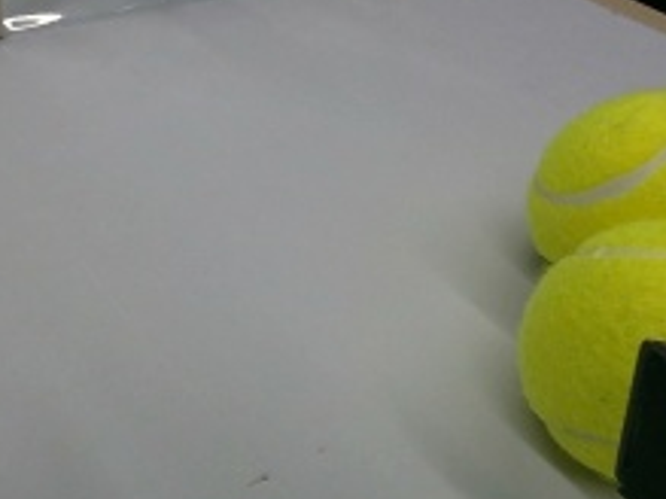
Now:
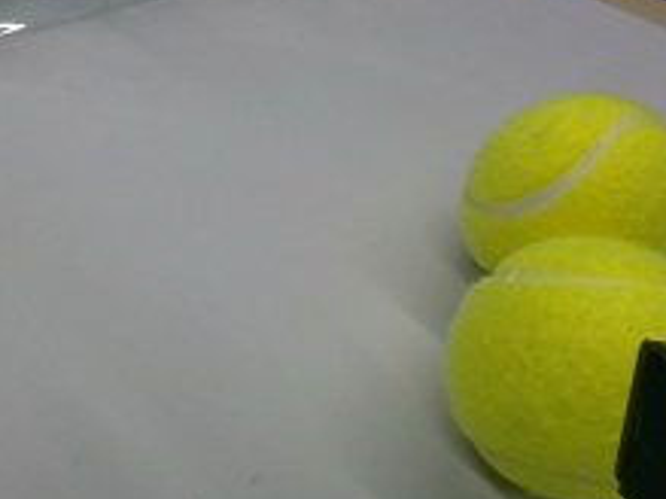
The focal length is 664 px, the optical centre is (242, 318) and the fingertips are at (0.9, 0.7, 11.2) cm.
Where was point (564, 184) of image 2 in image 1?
[645, 173]
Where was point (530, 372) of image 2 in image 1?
[621, 343]
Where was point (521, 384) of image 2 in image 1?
[611, 356]
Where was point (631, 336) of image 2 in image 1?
out of view
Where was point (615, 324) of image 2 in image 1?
out of view
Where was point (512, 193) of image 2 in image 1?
[589, 181]
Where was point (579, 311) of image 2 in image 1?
out of view
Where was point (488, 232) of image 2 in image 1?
[560, 223]
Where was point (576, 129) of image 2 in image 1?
[658, 120]
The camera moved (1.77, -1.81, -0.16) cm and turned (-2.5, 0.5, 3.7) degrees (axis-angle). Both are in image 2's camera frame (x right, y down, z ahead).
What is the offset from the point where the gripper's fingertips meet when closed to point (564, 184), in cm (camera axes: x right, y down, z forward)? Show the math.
Same point in image 1: (645, 173)
Lens distortion: small
Corrected for the turn = (645, 173) rotated by (2.5, -0.5, -3.7) degrees = (630, 117)
Shift in y = 117 − 184 = -67 px
Pixels from centre = 117 − 318 = -201 px
Depth = (focal length × move down − pixels from centre × move ahead) ÷ shift = (664 × (-1.81) − (-201) × (-0.16)) ÷ (-67) = (-1201.84 − 32.16) ÷ (-67) = -1234 ÷ (-67) = 18.4 cm
Right of the camera = (x − centre x) × depth ÷ focal length = (564 − 242) × 18.4 ÷ 664 = 8.9 cm
Down from the camera = (y − centre y) × depth ÷ focal length = (184 − 318) × 18.4 ÷ 664 = -3.7 cm
From the fingertips = (right, down, depth) − fingertips = (8.9, -3.7, 18.4) − (0.9, 0.7, 11.2) = (8.0, -4.4, 7.2) cm
Would the fingertips close on that exact spot? no
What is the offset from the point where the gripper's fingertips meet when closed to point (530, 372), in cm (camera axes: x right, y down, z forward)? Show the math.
Same point in image 1: (621, 343)
Lens distortion: small
Corrected for the turn = (621, 343) rotated by (2.5, -0.5, -3.7) degrees = (613, 290)
Shift in x = 613 − 530 = 83 px
Pixels from centre = 613 − 242 = 371 px
Depth = (focal length × move right − pixels from centre × move ahead) ÷ shift = (664 × 1.77 − 371 × (-0.16)) ÷ 83 = (1175.28 − (-59.36)) ÷ 83 = 1234.64 ÷ 83 = 14.9 cm
Right of the camera = (x − centre x) × depth ÷ focal length = (530 − 242) × 14.9 ÷ 664 = 6.5 cm
Down from the camera = (y − centre y) × depth ÷ focal length = (372 − 318) × 14.9 ÷ 664 = 1.2 cm
From the fingertips = (right, down, depth) − fingertips = (6.5, 1.2, 14.9) − (0.9, 0.7, 11.2) = (5.6, 0.5, 3.7) cm
Would the fingertips close on that exact spot? no
